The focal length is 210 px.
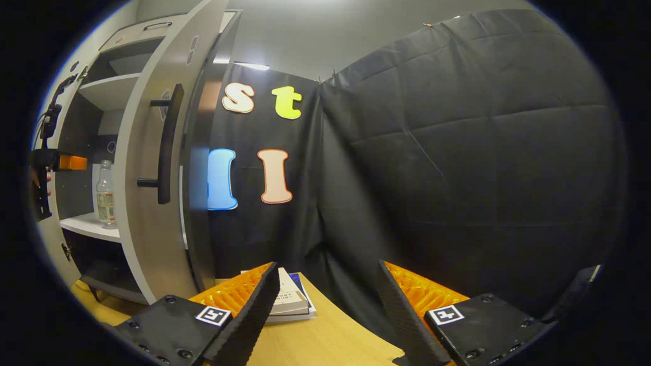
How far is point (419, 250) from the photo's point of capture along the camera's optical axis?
0.688 m

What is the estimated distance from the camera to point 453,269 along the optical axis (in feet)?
1.849

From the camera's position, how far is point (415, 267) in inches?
27.30

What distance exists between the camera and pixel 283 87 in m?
1.150

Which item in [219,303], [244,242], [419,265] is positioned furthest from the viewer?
[244,242]

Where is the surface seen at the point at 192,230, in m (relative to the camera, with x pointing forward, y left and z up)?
(0.361, 0.296, -0.121)

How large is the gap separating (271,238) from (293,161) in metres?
0.520

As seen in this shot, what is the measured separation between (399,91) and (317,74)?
35.43 inches

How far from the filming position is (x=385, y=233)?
82.9 centimetres

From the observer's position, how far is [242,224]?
3.143 ft

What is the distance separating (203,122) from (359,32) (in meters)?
2.039

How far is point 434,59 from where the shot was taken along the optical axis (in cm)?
59.3

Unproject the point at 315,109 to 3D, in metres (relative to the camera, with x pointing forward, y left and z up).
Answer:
(1.269, 0.069, 0.568)

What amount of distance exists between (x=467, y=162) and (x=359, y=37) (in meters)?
1.991

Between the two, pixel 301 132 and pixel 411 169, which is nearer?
pixel 411 169

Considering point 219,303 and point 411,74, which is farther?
point 411,74

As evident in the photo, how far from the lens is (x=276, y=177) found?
42.68 inches
